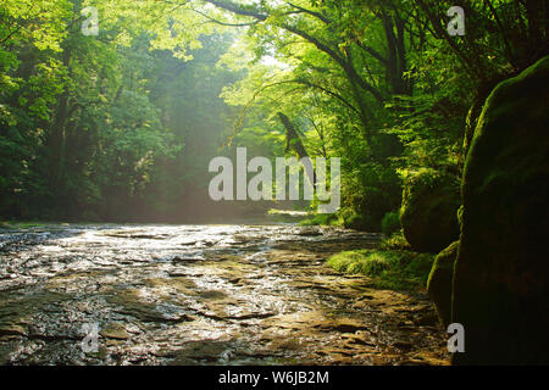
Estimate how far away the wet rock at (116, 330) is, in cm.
270.4
